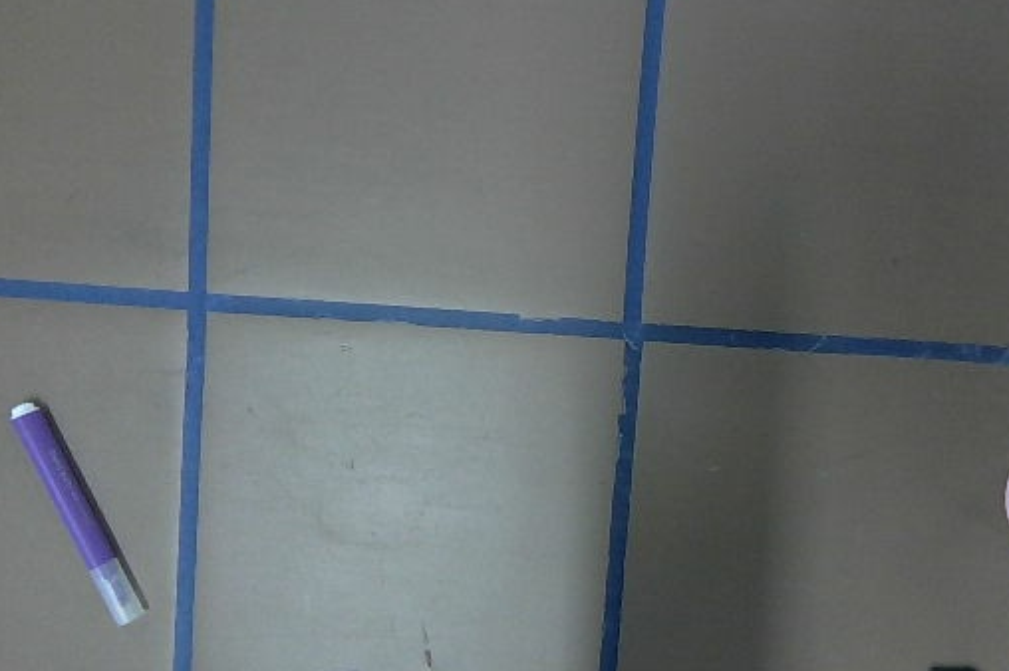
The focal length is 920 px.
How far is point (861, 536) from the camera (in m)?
0.524
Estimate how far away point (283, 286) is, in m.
0.505
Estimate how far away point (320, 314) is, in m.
0.507
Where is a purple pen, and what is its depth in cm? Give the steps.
Position in the image: (30, 417)
Opposite edges: (22, 403), (134, 618)
Size in the image = √((134 − 22)² + (618 − 403)²) = 242 px
Physical size ≈ 13.4 cm
Depth = focal length × physical size ÷ size in the image = 920 × 13.4 ÷ 242 = 50.9 cm
